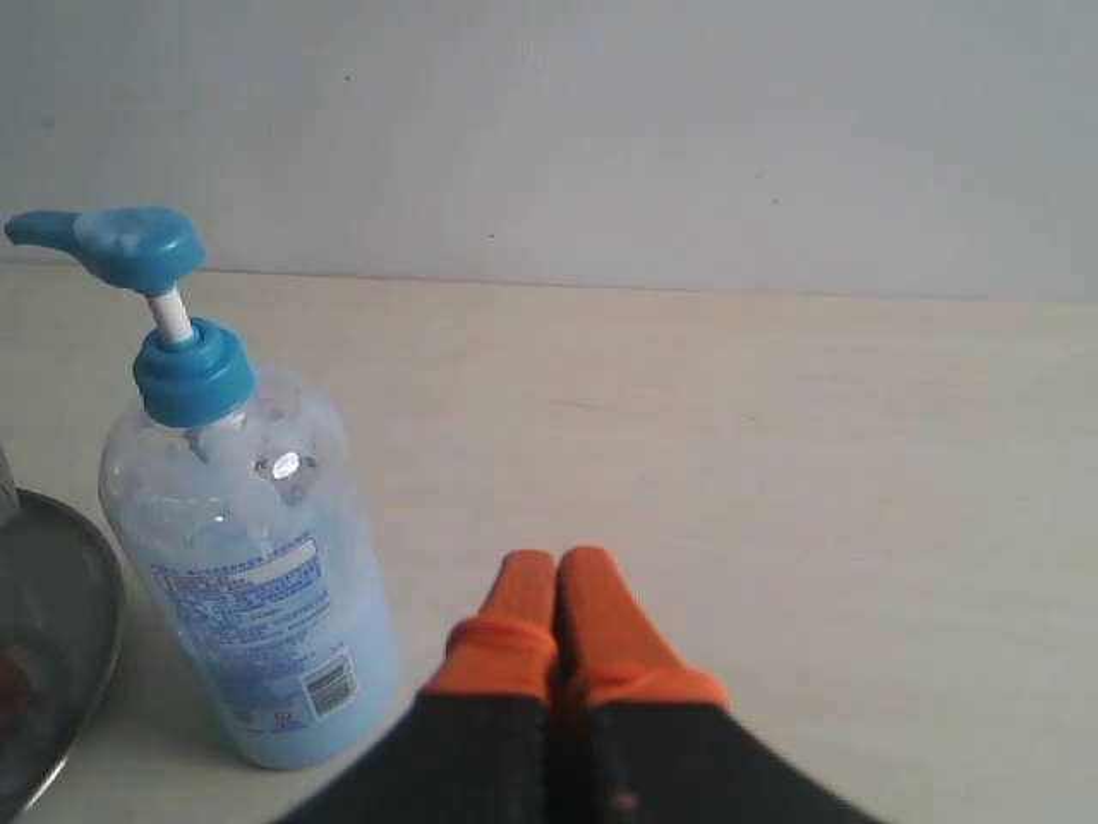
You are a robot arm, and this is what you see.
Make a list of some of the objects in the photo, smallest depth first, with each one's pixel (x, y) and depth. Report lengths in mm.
- blue soap pump bottle: [229, 488]; 284 mm
- dark gray metal pan: [62, 599]; 448 mm

